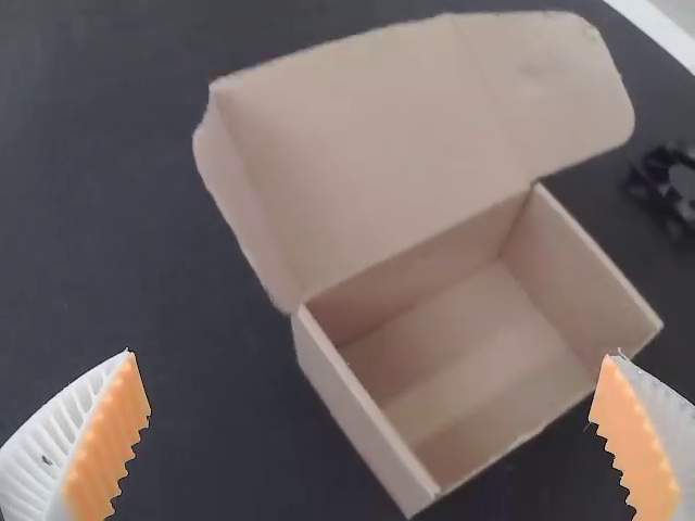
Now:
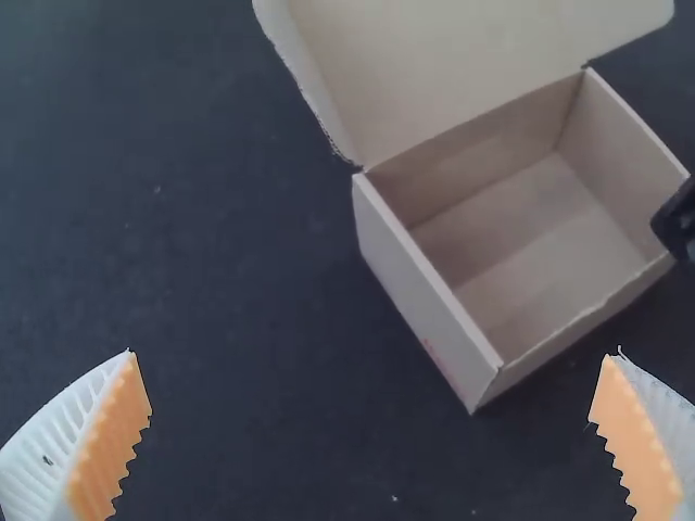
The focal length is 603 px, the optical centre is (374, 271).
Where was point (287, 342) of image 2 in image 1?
[226, 451]
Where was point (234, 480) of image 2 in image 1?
out of view
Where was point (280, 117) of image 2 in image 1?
[222, 216]
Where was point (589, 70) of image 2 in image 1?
[537, 186]
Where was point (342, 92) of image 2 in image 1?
[283, 218]
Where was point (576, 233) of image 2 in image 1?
[514, 346]
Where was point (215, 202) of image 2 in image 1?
[156, 303]
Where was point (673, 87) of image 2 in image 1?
[626, 182]
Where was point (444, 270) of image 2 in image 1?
[380, 385]
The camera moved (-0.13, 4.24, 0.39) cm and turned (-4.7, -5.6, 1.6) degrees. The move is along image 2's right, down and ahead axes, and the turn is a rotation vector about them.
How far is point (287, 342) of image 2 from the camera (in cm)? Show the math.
Match in image 1: (226, 451)
Lens distortion: too large to triangulate
Estimated depth: about 36.5 cm
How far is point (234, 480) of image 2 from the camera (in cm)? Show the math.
Match in image 1: out of view, so can't triangulate
Estimated depth: about 32.6 cm
